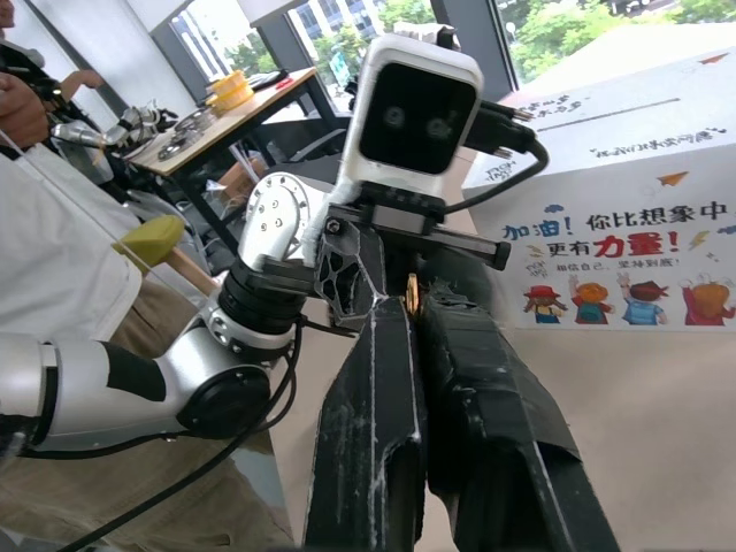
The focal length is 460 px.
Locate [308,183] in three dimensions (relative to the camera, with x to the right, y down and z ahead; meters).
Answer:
(-0.036, -0.061, 0.294)

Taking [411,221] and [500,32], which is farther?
[500,32]

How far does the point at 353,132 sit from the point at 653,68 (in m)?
0.252

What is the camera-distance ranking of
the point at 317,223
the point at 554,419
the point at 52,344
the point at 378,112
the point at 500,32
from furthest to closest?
1. the point at 500,32
2. the point at 52,344
3. the point at 317,223
4. the point at 378,112
5. the point at 554,419

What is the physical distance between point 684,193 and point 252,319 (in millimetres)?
269

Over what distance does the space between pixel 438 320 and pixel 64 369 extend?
261mm

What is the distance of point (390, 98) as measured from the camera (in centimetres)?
16.8

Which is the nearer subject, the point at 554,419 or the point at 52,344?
the point at 554,419

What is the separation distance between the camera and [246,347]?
1.030 feet

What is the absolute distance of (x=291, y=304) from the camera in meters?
0.314

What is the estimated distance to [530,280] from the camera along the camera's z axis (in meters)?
0.328

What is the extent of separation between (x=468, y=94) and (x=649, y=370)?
241 mm

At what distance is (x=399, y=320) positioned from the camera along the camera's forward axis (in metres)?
0.078

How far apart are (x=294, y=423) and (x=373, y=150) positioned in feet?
1.003

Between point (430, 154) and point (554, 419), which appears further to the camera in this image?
point (430, 154)

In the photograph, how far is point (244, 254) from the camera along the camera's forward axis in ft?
1.006

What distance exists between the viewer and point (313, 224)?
0.767 ft

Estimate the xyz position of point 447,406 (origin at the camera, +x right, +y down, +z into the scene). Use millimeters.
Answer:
(12, 18, 64)

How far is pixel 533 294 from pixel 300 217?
0.593 feet

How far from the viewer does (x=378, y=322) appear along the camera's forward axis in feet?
0.251

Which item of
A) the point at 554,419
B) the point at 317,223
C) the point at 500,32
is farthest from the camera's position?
the point at 500,32

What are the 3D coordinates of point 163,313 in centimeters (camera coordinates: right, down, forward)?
(-33.7, 6.2, 75.5)

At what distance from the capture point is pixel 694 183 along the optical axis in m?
0.238
